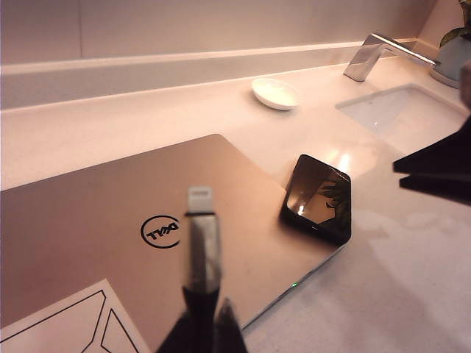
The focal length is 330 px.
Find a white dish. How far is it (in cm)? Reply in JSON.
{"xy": [274, 93], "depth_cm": 65.6}
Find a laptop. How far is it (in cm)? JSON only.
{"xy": [111, 221], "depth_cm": 31.0}
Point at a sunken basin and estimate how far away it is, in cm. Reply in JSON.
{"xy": [386, 109], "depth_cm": 76.4}
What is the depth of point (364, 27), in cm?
92.1
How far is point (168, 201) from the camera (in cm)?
34.8
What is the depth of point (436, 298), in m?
0.37
